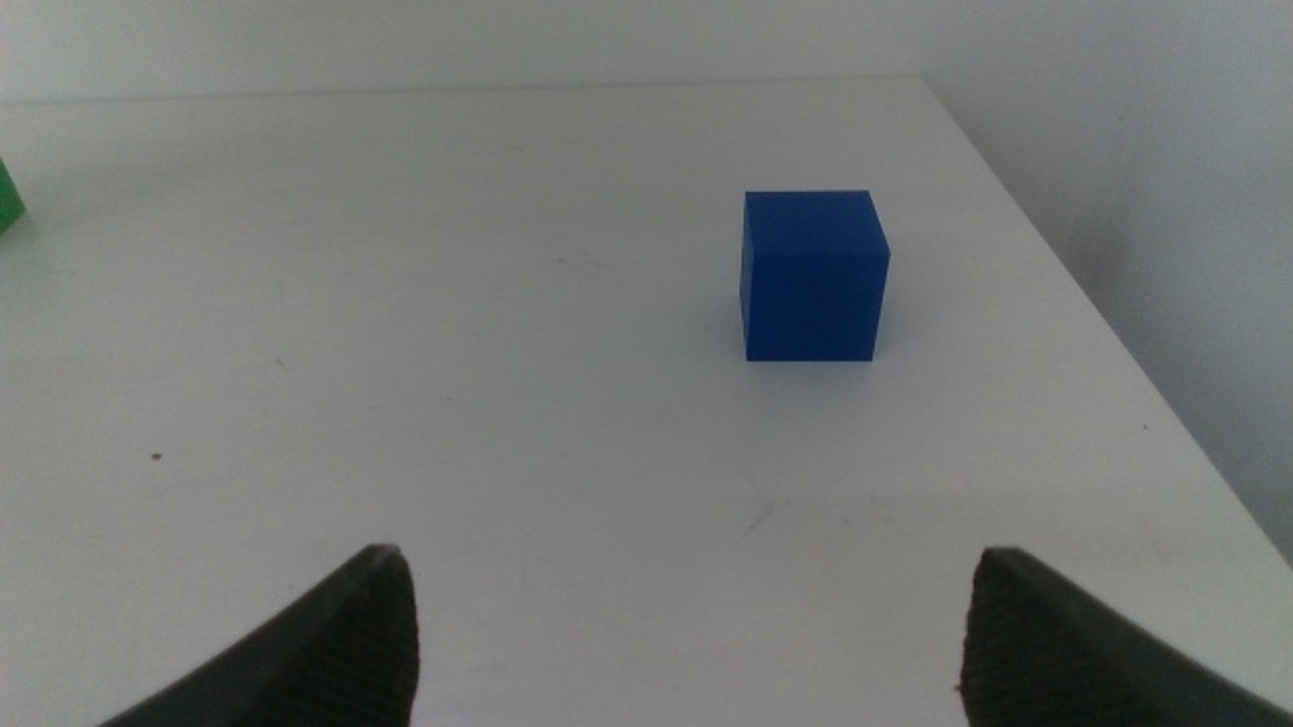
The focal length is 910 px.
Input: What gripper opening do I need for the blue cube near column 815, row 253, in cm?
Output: Roughly 5.4 centimetres.
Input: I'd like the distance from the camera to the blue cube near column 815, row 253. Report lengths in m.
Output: Estimated at 0.341 metres.
